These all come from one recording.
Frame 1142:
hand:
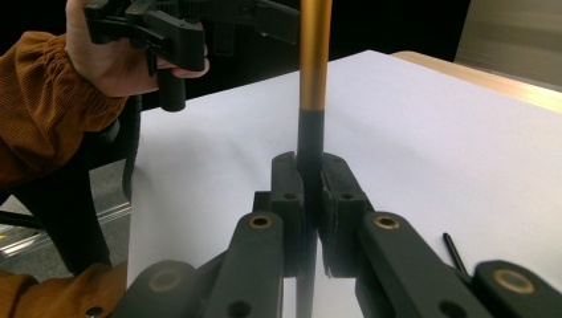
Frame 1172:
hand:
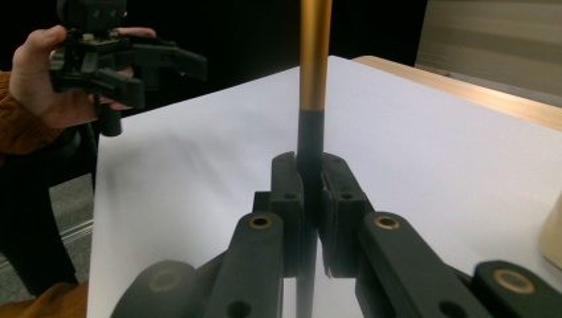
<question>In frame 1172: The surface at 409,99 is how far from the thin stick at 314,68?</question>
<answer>~0.410 m</answer>
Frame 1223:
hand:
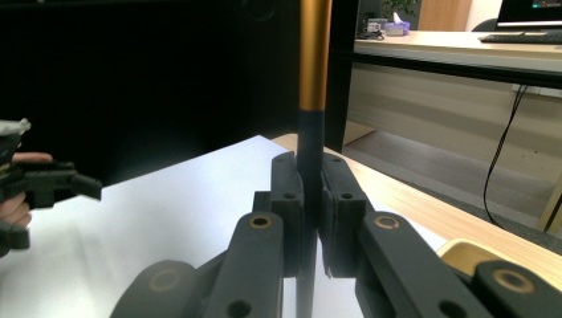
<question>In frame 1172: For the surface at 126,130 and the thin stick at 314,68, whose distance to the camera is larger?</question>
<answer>The surface at 126,130</answer>
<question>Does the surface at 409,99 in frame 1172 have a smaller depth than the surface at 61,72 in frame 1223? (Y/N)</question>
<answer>Y</answer>
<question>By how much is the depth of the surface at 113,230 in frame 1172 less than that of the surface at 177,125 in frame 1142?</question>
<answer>0.168 m</answer>
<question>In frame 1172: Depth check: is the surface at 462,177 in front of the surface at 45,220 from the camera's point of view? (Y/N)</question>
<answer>Y</answer>
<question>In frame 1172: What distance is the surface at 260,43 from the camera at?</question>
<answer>~0.921 m</answer>
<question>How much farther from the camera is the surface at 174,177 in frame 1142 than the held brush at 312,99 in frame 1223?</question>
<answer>0.270 m</answer>
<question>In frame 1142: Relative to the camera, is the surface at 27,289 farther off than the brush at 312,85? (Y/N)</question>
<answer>Y</answer>
